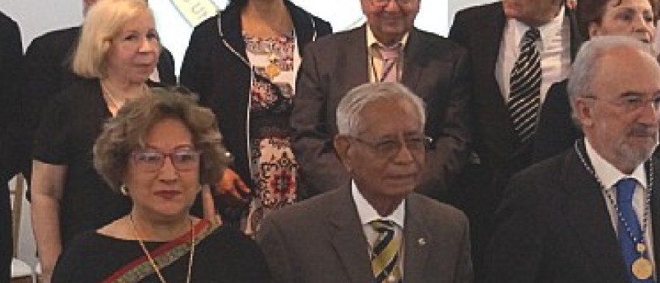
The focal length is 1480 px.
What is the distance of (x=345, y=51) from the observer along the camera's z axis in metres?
4.03

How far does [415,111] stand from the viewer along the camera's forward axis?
314cm

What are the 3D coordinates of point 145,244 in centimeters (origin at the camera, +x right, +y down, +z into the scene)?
(-36, 20, 288)

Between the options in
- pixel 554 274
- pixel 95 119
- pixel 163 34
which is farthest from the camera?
pixel 163 34

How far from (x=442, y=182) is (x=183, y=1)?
2.33 meters

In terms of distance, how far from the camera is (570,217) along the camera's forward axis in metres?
2.95

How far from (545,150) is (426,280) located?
75cm

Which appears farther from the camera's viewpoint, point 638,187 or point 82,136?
point 82,136

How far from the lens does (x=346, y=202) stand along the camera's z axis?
3.14m

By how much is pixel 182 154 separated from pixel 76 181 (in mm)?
900

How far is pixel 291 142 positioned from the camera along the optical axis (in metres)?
4.02

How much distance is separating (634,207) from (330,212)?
2.07ft

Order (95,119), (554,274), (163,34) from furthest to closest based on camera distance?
(163,34) → (95,119) → (554,274)

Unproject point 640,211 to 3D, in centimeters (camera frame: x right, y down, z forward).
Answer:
(63, 14, 298)

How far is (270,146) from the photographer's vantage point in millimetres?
4095

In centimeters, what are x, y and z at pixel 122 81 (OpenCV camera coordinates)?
(-52, -15, 372)

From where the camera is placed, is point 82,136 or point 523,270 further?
point 82,136

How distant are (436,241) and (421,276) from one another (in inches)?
3.6

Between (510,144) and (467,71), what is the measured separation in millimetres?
238

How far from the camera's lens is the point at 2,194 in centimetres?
422

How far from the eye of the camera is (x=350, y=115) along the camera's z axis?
3128 millimetres

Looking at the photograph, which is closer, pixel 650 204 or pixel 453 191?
pixel 650 204

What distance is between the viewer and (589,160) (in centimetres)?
301
